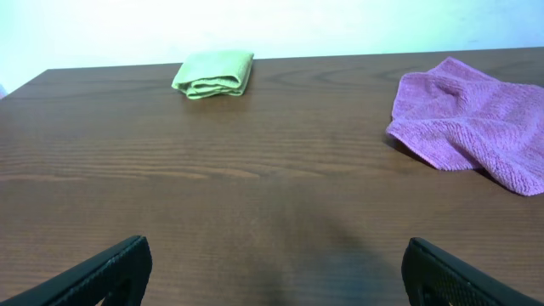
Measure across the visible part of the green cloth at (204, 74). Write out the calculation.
Actual size ≈ 12.7 cm
Edge pixels: (174, 77), (249, 71)
Size in pixels = √((249 − 174)² + (77 − 71)²) = 75 px
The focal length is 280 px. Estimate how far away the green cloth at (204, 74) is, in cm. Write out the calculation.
Distance from the camera = focal length × actual size / size in pixels = 280 × 12.7 / 75 = 47.4 cm
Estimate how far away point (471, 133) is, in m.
0.32
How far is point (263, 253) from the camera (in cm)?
25.4
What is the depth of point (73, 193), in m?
0.33
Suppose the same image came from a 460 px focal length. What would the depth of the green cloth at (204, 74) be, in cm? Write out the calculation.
Distance from the camera = focal length × actual size / size in pixels = 460 × 12.7 / 75 = 77.9 cm
